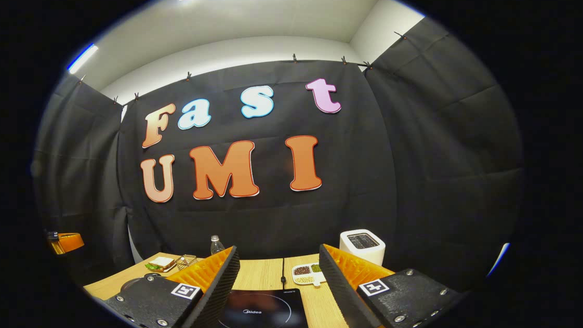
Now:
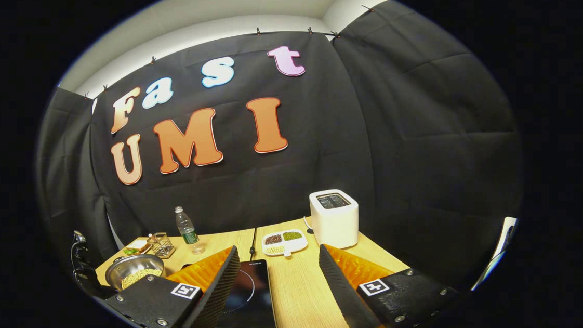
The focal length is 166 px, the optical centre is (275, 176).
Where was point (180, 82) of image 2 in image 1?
[218, 107]
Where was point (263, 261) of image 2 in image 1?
[297, 290]
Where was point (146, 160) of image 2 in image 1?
[179, 182]
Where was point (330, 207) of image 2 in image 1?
[360, 246]
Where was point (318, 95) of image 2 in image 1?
[352, 135]
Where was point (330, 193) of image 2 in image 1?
[360, 232]
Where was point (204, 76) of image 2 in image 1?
[243, 104]
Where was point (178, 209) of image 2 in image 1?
[214, 238]
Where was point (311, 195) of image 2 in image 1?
[342, 234]
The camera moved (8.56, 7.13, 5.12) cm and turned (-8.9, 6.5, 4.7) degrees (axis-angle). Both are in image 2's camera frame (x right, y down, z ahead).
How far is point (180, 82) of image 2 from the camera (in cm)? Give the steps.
Match in image 1: (218, 107)
Lens distortion: too large to triangulate
Depth ≈ 70.5 cm
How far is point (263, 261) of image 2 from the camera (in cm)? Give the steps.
Match in image 1: (297, 290)
Lens distortion: too large to triangulate
Depth ≈ 41.8 cm
